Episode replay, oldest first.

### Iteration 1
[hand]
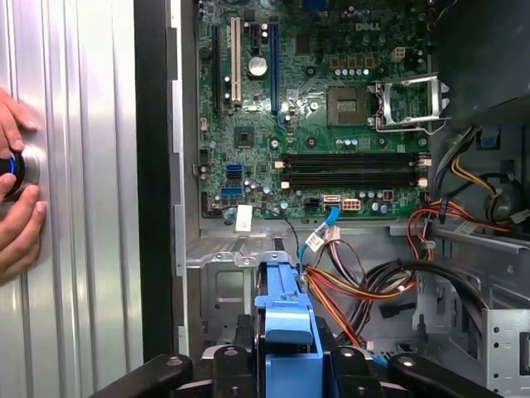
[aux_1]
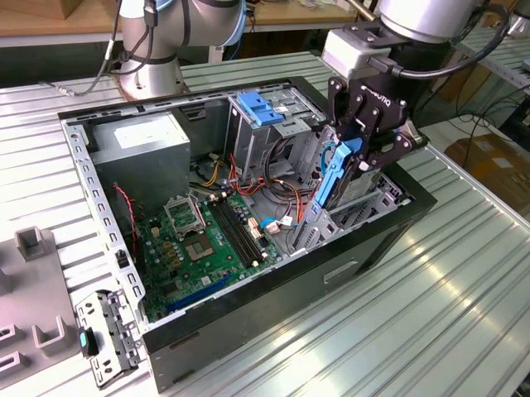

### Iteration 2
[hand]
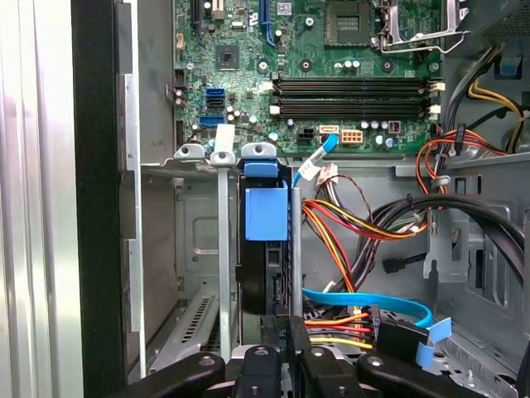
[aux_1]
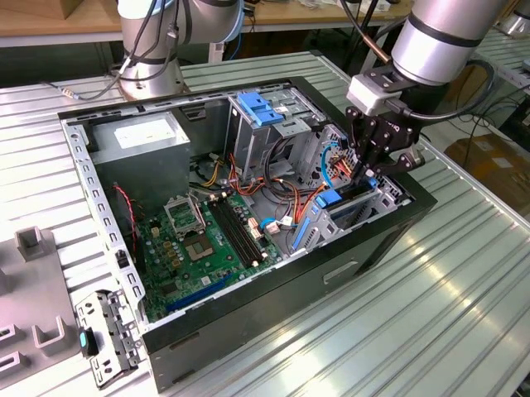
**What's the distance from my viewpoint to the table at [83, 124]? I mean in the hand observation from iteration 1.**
14.5 in

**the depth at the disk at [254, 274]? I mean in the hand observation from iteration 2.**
6.6 in

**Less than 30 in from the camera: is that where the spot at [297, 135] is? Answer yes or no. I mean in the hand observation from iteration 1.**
yes

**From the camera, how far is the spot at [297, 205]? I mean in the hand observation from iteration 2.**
6.8 in

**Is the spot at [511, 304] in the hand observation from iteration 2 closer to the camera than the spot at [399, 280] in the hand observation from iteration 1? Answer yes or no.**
yes

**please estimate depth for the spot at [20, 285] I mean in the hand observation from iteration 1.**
14.8 in

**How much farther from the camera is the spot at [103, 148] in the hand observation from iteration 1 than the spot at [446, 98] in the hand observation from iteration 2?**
2.5 in

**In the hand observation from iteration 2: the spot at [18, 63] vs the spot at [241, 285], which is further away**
the spot at [18, 63]

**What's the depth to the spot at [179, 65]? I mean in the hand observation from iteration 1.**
7.8 in

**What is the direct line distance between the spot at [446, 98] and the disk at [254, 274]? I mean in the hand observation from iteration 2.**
10.3 in

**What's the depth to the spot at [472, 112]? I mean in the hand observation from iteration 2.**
12.2 in

